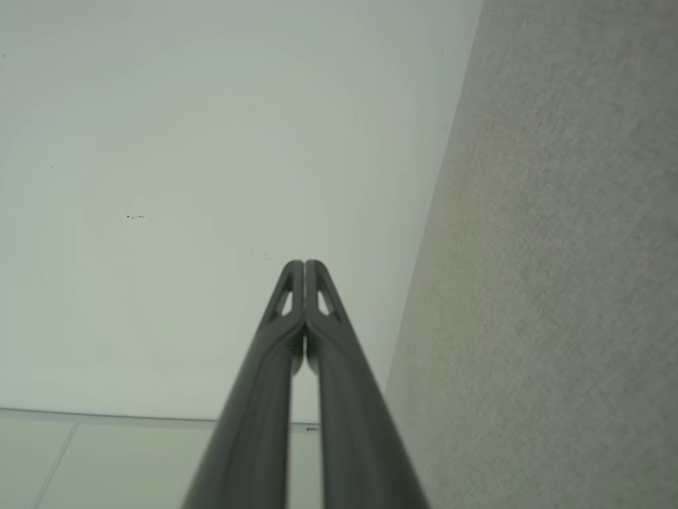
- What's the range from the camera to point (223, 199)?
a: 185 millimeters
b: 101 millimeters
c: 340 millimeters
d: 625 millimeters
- d: 625 millimeters
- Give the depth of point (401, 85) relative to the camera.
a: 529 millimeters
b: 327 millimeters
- a: 529 millimeters
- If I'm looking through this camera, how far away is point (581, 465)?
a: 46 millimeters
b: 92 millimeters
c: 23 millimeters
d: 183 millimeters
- d: 183 millimeters
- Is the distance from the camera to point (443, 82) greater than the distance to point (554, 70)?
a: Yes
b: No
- a: Yes
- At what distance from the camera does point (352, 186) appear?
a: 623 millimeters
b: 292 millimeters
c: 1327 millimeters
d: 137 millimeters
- a: 623 millimeters
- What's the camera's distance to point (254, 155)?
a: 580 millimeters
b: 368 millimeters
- a: 580 millimeters
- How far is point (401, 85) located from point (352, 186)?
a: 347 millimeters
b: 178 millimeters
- b: 178 millimeters
